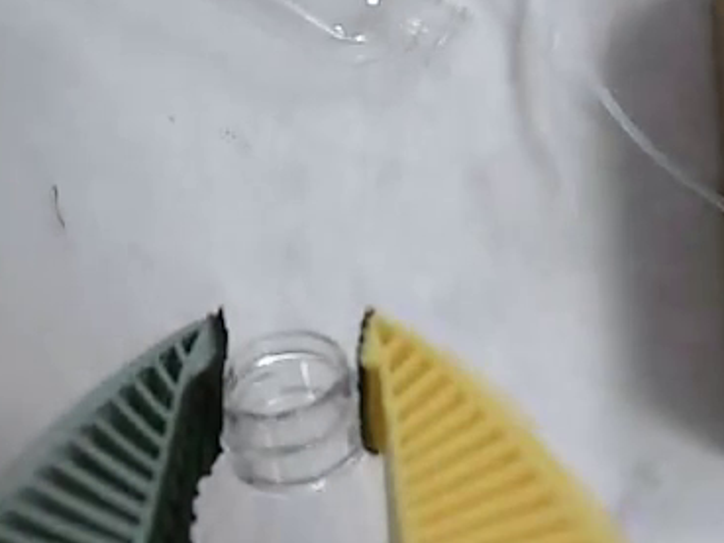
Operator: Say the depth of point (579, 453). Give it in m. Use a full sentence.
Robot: From where the picture was taken, point (579, 453) is about 0.282 m away.
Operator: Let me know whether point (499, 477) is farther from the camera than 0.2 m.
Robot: nope
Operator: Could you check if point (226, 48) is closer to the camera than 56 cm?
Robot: yep
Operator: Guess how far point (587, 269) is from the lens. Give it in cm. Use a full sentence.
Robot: The distance from the camera to point (587, 269) is 27.3 cm.
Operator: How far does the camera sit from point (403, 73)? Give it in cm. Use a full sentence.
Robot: The range from the camera to point (403, 73) is 26.8 cm.
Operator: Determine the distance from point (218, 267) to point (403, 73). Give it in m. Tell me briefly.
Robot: Straight-line distance, point (218, 267) to point (403, 73): 0.085 m.
